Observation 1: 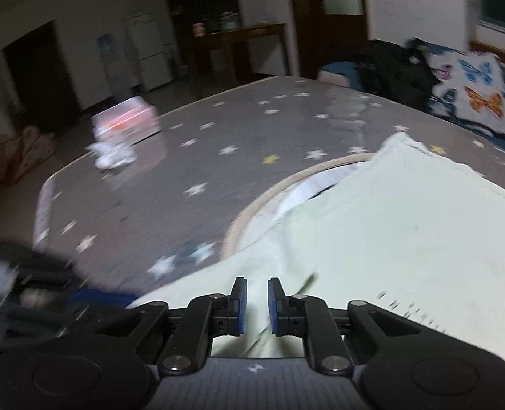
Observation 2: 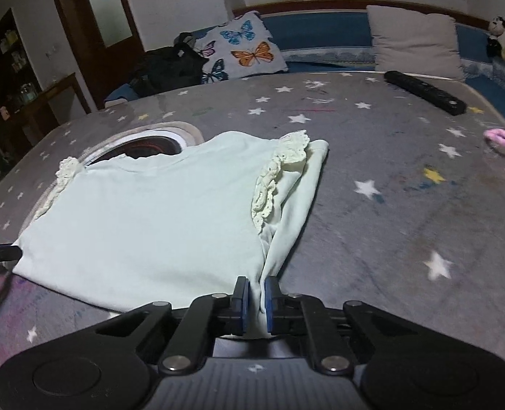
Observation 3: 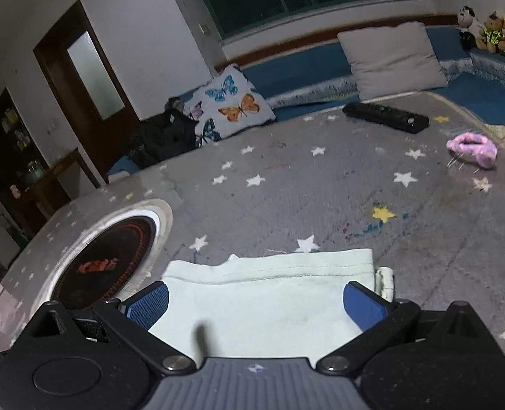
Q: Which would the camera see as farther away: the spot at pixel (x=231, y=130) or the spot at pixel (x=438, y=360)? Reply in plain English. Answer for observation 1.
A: Looks like the spot at pixel (x=231, y=130).
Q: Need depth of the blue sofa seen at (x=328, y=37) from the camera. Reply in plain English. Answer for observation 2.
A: Maybe 148.0 centimetres.
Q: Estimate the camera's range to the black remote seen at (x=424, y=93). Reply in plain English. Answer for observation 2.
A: Estimated at 33.6 centimetres.
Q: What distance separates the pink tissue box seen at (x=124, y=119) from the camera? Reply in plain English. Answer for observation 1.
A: Depth: 47.9 centimetres.
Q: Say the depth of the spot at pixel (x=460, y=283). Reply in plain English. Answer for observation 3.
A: Its depth is about 14.1 centimetres.
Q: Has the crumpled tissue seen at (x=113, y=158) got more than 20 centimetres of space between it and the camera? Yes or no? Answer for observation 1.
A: Yes
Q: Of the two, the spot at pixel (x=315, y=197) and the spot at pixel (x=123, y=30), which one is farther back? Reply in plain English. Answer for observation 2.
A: The spot at pixel (x=123, y=30), by depth.
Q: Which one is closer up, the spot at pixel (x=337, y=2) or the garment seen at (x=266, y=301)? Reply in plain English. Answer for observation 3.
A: I'd say the garment seen at (x=266, y=301).
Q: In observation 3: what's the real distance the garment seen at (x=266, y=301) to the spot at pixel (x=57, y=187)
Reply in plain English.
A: approx 369.7 centimetres
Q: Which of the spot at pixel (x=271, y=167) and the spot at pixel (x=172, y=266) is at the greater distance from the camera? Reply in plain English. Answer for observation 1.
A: The spot at pixel (x=271, y=167) is further.
